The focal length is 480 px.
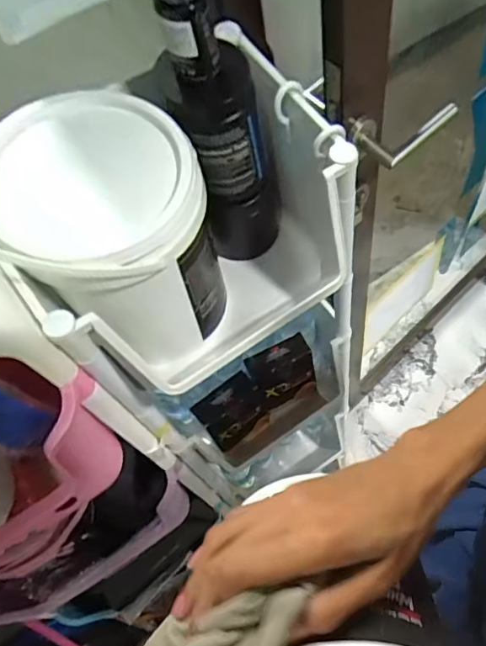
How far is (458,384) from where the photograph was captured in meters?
1.776

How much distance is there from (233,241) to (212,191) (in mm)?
104

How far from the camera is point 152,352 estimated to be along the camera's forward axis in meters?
0.640

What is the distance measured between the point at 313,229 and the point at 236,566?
555mm

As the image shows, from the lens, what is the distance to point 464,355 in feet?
6.040

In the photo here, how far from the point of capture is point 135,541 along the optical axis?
80.6 centimetres

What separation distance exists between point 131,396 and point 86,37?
1.360 feet

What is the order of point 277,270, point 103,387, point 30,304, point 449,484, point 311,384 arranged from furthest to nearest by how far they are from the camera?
point 311,384, point 277,270, point 103,387, point 30,304, point 449,484

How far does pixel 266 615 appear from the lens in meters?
0.214

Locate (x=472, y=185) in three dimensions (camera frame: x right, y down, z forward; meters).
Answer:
(0.664, -0.369, 1.440)

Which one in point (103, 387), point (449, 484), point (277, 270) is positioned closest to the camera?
point (449, 484)

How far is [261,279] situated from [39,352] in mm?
321

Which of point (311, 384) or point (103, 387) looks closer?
point (103, 387)

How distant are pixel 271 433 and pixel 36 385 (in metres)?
0.551

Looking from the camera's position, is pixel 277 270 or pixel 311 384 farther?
pixel 311 384

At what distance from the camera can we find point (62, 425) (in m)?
0.508

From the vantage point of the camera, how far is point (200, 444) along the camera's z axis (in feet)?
2.502

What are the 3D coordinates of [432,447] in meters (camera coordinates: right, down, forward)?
(0.124, 0.081, 0.289)

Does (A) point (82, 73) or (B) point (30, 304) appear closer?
(B) point (30, 304)

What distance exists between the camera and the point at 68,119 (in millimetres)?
598

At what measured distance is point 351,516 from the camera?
0.235 m

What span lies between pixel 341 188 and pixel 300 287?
162 millimetres

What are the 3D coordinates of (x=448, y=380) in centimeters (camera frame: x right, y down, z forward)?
(80.9, 22.5, 179.0)
